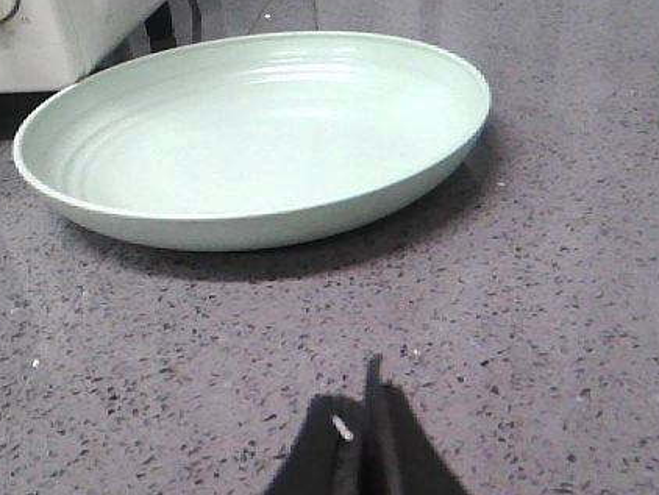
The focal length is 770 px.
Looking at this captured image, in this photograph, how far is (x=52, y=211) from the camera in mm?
321

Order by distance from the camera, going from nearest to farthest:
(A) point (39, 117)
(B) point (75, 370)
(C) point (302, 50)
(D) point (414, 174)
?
(B) point (75, 370) < (D) point (414, 174) < (A) point (39, 117) < (C) point (302, 50)

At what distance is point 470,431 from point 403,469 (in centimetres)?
11.3

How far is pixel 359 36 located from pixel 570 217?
0.169 metres

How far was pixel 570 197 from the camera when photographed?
291 millimetres

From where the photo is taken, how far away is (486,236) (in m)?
0.273

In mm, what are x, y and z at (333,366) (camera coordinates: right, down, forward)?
(1, 34, 222)

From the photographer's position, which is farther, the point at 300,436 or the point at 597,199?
the point at 597,199

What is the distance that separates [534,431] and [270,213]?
0.343 ft

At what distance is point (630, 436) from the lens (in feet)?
0.622

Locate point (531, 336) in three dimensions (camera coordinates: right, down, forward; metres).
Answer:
(0.059, 0.026, 0.225)

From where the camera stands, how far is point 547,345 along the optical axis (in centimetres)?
22.1

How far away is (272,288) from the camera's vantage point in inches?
10.18

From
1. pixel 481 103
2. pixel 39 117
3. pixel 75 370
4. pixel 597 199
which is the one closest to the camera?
pixel 75 370

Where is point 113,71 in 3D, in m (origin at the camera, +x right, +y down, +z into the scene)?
(-0.105, -0.086, 0.378)

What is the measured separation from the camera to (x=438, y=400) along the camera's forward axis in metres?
0.206

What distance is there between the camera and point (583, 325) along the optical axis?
0.743 feet

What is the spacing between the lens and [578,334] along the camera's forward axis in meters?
0.223

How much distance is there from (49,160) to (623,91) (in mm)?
268

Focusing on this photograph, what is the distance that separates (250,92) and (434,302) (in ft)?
0.643

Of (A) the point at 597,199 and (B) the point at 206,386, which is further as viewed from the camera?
(A) the point at 597,199

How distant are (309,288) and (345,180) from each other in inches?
2.79

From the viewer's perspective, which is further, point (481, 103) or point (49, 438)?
point (481, 103)
